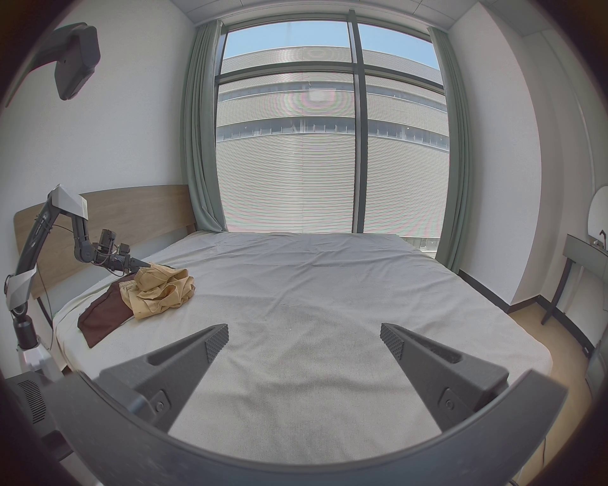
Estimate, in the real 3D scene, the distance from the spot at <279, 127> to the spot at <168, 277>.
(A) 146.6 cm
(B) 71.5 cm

(A) 146.6 cm

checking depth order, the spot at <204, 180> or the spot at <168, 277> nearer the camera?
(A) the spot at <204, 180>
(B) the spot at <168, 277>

(B) the spot at <168, 277>

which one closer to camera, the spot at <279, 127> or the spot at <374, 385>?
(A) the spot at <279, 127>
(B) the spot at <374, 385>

(B) the spot at <374, 385>

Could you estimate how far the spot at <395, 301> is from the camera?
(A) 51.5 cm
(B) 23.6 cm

(A) 51.5 cm

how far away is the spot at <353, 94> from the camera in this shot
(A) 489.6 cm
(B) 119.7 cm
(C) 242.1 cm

(B) 119.7 cm

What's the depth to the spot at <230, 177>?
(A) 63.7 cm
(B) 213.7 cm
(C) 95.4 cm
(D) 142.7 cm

(D) 142.7 cm

